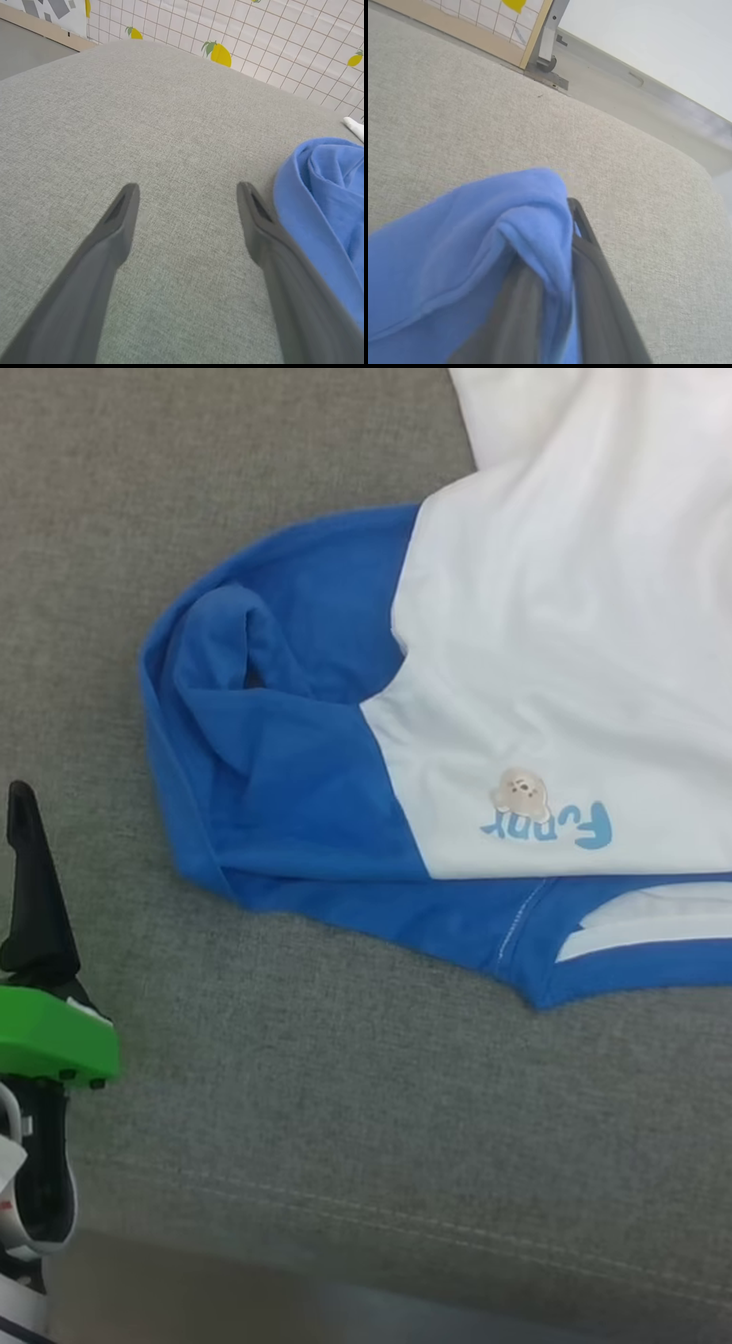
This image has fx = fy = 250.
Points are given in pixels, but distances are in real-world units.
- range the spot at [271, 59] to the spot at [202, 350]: 879 mm
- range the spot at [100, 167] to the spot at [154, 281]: 90 mm
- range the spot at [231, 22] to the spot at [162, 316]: 883 mm
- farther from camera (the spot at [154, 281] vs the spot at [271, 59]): the spot at [271, 59]
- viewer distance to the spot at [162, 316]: 130 mm
